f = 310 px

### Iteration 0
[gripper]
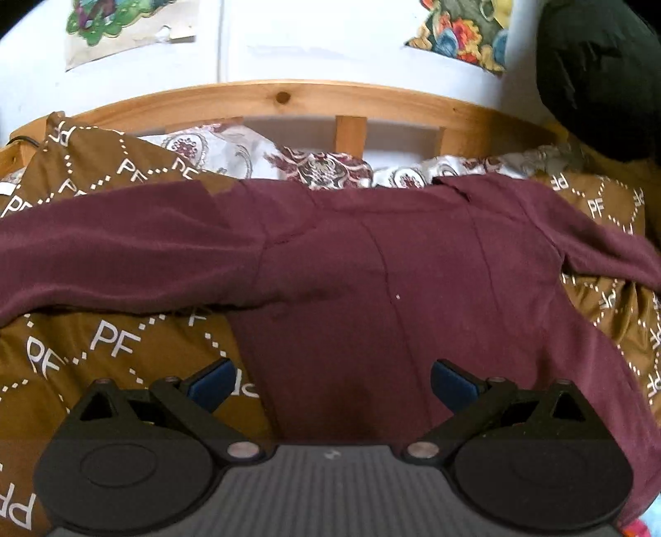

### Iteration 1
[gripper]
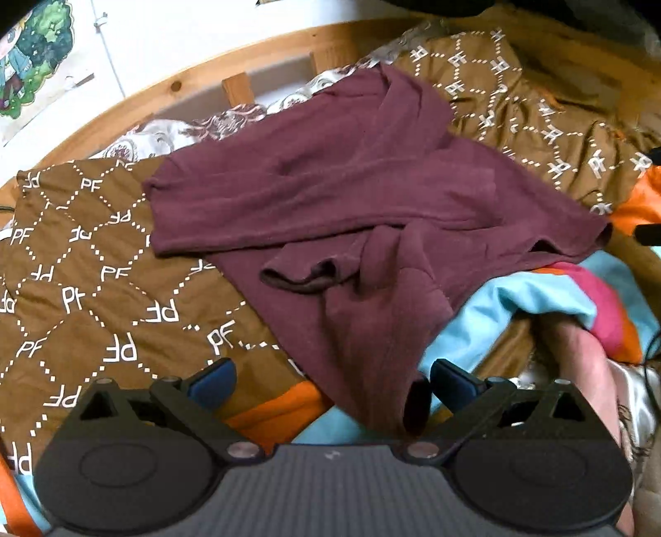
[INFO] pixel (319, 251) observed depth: 27.4 centimeters
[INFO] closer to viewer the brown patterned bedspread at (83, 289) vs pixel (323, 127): the brown patterned bedspread at (83, 289)
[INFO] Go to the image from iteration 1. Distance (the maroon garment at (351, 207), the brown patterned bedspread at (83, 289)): 27.9 centimeters
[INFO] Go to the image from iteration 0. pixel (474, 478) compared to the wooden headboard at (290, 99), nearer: pixel (474, 478)
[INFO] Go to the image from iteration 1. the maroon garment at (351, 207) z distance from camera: 29.0 centimeters
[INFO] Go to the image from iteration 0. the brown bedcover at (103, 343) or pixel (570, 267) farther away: pixel (570, 267)
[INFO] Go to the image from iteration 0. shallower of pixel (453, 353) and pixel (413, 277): pixel (453, 353)
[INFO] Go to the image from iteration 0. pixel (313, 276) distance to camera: 25.9 centimeters
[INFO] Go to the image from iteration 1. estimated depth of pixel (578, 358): 14.7 centimeters
